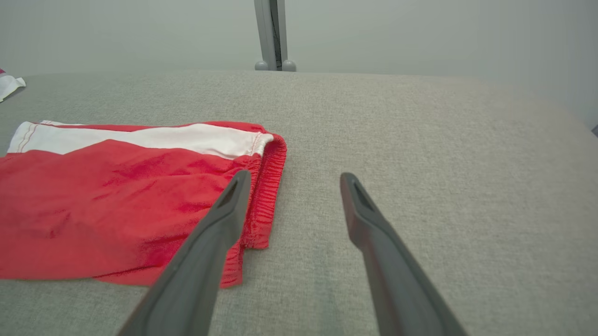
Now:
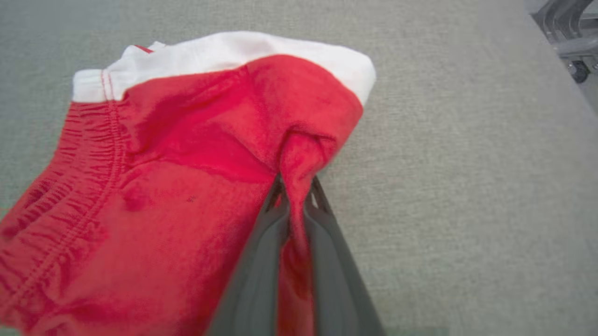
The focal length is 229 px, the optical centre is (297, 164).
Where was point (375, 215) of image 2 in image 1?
[495, 236]
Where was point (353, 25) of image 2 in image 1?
[456, 119]
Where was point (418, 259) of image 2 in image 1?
[533, 271]
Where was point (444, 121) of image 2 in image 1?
[534, 184]
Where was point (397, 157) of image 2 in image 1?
[504, 202]
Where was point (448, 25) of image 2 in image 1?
[524, 127]
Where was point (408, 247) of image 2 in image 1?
[523, 262]
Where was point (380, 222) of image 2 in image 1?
[499, 241]
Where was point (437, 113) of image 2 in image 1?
[528, 179]
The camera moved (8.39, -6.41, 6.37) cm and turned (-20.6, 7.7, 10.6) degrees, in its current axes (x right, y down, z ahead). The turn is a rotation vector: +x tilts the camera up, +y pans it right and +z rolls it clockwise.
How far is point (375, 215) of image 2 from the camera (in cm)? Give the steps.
In image 1: (495, 236)
Lens distortion: too large to triangulate
Estimated depth ≈ 12.5 cm
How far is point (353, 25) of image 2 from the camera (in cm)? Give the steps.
In image 1: (456, 119)
Lens distortion: small
Corrected for the turn = (456, 119) rotated by (20.6, -7.7, -10.6) degrees = (417, 1)
Parallax in x = 417 - 353 = 64 px
Pixels from centre = 417 - 297 = 120 px
Depth = (focal length · move right - pixels from centre · move ahead) / parallax = (229 · 8.39 - 120 · 6.37) / 64 = (1921.31 - 764.4) / 64 = 1156.91 / 64 = 18.1 cm
